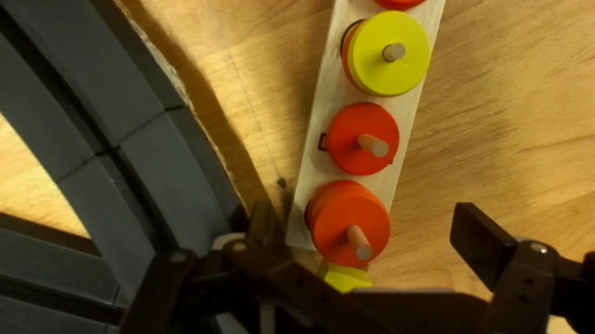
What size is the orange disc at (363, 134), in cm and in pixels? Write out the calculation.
Physical size ≈ 3.6 cm
Edge pixels: (363, 102), (363, 175)
Size in the image = 175 - 102 = 73 px
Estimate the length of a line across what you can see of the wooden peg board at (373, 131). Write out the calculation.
Physical size ≈ 5.4 cm
Edge pixels: (310, 118), (408, 139)
Size in the image = √((408 - 310)² + (139 - 118)²) = 100 px
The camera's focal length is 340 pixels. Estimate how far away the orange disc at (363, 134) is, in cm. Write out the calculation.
Distance = focal length · physical size / size in the image = 340 · 3.6 / 73 = 16.8 cm
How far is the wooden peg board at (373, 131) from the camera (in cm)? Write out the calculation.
Distance = focal length · physical size / size in the image = 340 · 5.4 / 100 = 18.4 cm
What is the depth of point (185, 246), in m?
0.150
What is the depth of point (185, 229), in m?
0.148
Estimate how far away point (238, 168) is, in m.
0.191
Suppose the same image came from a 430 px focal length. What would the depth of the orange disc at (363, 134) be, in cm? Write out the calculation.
Distance = focal length · physical size / size in the image = 430 · 3.6 / 73 = 21.2 cm
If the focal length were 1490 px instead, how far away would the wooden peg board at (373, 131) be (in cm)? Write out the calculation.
Distance = focal length · physical size / size in the image = 1490 · 5.4 / 100 = 80.5 cm
